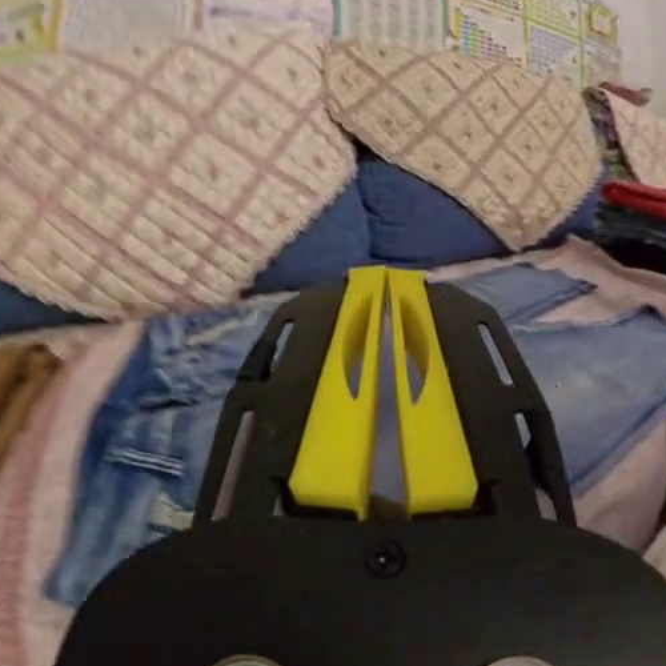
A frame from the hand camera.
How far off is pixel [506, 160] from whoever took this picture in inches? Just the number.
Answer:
48.0
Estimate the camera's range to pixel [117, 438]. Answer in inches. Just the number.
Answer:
19.9
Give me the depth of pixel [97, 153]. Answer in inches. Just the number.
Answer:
33.9
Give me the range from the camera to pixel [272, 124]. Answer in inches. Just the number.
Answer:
39.4
